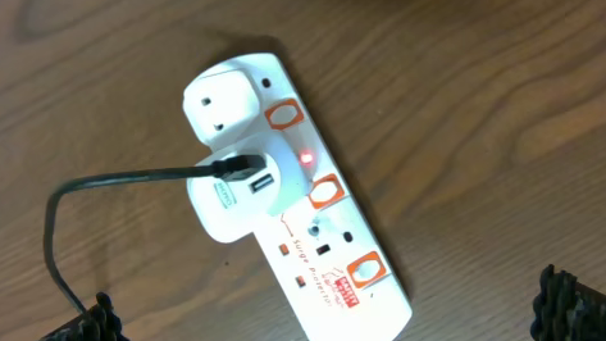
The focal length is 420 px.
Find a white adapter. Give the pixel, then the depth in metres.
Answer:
(229, 194), 0.235 metres

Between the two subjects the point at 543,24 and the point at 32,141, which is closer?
the point at 543,24

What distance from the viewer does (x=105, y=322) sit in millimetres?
93

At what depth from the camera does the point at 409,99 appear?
273 millimetres

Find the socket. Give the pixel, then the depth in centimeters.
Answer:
(299, 236), 25.8 centimeters

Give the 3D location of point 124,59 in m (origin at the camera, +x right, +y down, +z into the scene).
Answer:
(-0.133, -0.083, 0.315)

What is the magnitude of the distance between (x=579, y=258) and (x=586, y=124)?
0.082 meters

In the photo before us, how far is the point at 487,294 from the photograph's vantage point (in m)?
0.260

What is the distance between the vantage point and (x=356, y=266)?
254 millimetres

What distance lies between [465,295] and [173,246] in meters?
0.205

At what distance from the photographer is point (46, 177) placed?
0.328 metres

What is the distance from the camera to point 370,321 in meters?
0.248

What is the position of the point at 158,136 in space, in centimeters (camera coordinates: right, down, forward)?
(-10.6, -2.5, 30.9)

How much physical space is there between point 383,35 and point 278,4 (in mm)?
77

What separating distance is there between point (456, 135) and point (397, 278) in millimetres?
102

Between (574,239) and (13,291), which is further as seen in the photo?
(13,291)

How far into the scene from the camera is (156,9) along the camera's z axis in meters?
0.310

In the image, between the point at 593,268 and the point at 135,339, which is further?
the point at 135,339

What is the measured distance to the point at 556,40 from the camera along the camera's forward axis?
10.02 inches
